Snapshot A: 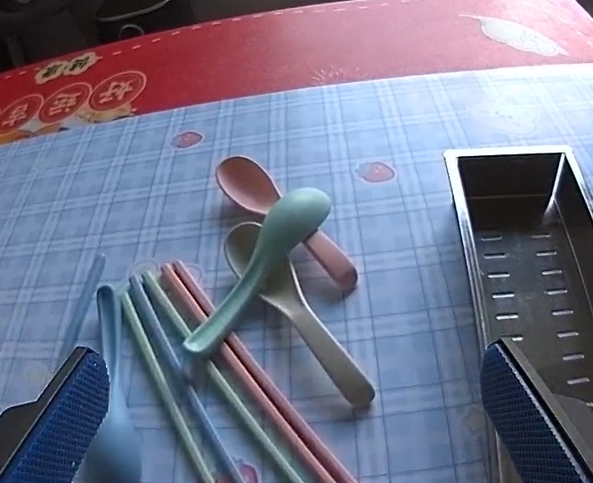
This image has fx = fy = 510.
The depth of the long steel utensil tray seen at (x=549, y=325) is 28.6 centimetres.
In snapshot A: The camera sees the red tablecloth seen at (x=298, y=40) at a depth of 56.4 centimetres.
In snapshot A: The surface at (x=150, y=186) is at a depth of 43.0 centimetres.
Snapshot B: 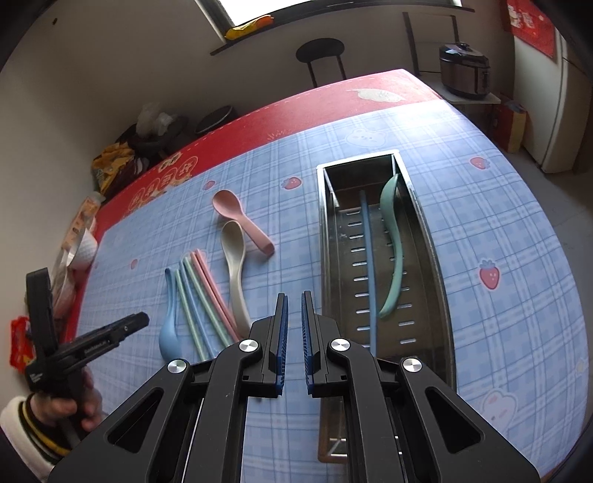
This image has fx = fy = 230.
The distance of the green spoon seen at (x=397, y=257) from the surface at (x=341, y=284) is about 6.0 centimetres.
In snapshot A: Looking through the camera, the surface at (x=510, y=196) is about 35.6 centimetres away.
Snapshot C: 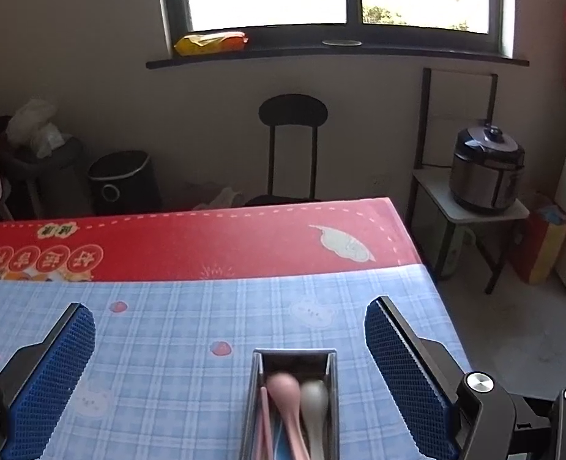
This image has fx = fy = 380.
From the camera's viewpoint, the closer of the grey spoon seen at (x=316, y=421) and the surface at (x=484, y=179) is the grey spoon seen at (x=316, y=421).
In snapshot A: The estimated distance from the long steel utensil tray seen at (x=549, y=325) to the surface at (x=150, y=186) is 33.2 centimetres.
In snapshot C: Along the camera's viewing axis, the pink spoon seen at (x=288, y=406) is 38.0 centimetres out.
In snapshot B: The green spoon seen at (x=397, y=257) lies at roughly 18.8 centimetres from the camera.
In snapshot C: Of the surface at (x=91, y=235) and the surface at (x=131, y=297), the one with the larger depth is the surface at (x=91, y=235).
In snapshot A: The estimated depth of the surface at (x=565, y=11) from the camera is 54.5 centimetres.
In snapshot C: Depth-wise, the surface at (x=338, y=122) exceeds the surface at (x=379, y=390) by 98.8 centimetres.
